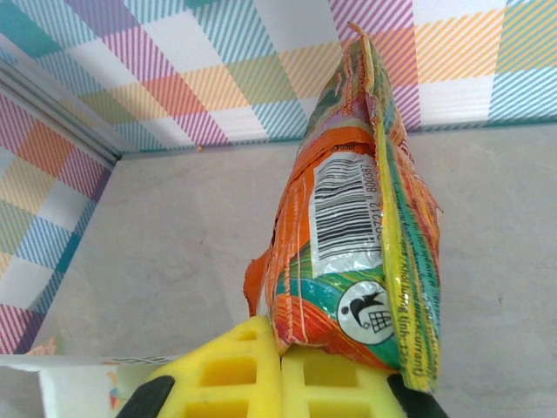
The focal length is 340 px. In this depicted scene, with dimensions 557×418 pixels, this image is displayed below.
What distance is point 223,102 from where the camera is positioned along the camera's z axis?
0.581 metres

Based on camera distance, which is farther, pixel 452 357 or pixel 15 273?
pixel 15 273

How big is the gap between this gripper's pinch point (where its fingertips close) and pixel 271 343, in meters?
0.018

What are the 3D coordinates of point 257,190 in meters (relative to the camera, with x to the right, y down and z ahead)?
(-0.029, -0.034, 0.586)

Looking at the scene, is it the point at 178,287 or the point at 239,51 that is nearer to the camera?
the point at 239,51

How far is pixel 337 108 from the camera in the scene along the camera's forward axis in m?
0.104

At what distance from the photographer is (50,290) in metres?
0.722

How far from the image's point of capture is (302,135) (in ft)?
1.997

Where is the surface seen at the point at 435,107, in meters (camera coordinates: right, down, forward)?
(0.229, -0.146, 0.483)

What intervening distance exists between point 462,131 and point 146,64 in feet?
1.616

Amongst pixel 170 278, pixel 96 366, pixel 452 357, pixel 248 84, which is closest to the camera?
pixel 96 366

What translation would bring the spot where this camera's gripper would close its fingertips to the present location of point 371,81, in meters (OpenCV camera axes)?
(0.028, -0.074, 0.011)

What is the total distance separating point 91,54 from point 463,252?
0.623 metres

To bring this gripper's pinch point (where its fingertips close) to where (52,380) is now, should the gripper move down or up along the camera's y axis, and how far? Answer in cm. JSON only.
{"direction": "down", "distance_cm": 8.2}

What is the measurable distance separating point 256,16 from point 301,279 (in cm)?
43.4

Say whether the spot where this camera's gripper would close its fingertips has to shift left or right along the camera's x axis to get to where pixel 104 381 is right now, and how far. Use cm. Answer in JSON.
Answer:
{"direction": "left", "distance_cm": 13.3}

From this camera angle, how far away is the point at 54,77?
0.624m

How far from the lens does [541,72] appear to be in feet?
1.317

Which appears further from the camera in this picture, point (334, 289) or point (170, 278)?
point (170, 278)

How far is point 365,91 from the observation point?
0.330 feet

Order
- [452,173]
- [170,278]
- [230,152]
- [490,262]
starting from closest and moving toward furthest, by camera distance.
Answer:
[490,262] < [452,173] < [170,278] < [230,152]

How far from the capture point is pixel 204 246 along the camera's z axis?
0.576 m

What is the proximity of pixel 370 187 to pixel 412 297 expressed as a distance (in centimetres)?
2.7

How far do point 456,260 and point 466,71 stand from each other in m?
0.235

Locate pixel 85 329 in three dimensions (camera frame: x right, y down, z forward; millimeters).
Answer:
(-331, 209, 595)

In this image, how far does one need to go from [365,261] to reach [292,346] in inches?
0.94

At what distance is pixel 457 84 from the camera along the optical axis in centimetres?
44.2
